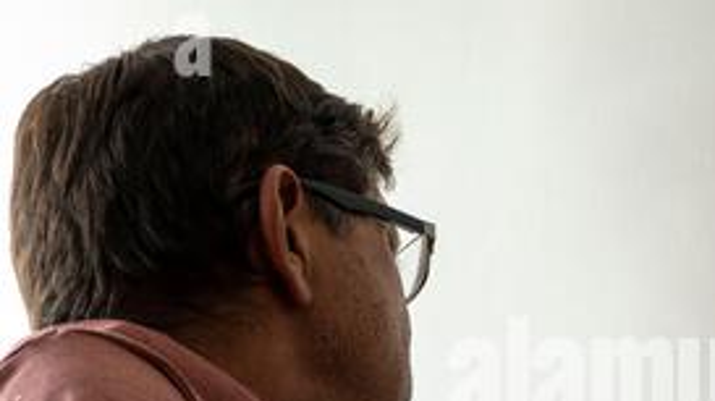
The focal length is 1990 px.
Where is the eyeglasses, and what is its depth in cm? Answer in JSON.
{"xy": [399, 224], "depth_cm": 126.4}
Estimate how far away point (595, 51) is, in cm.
152.3
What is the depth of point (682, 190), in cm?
148.6
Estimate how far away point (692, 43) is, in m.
1.481
